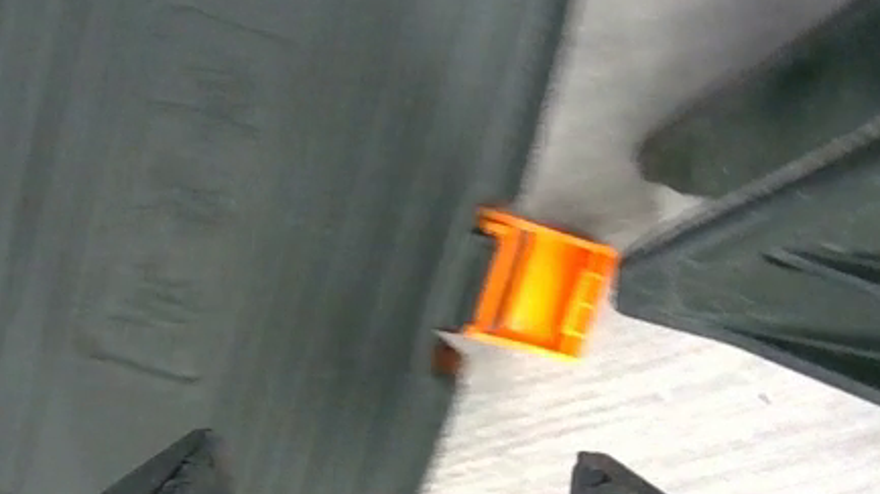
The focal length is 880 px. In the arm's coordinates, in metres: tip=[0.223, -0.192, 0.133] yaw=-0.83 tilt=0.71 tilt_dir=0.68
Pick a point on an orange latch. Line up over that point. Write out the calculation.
Orange latch: pixel (549, 275)
Going straight down, the gripper lands at: (386, 398)
Gap right in the picture ≈ 0.050 m
Gap up in the picture ≈ 0.025 m
Picture right, in the arm's axes = (cos(yaw), sin(yaw)) = (cos(-0.83), sin(-0.83)) = (0.675, -0.738)
Picture up, in the arm's axes = (-sin(yaw), cos(yaw)) = (0.738, 0.675)
Move = gap right × picture right + gap up × picture up = 0.050 × (0.675, -0.738) + 0.025 × (0.738, 0.675) = (0.052, -0.020) m
New position = tip + move = (0.223, -0.192) + (0.052, -0.020) = (0.275, -0.212) m
Length of the move = √(0.052² + (-0.020)²) = 0.056 m
Lined up before moving (within 0.02 m)? 0.056 ≥ 0.02, so no
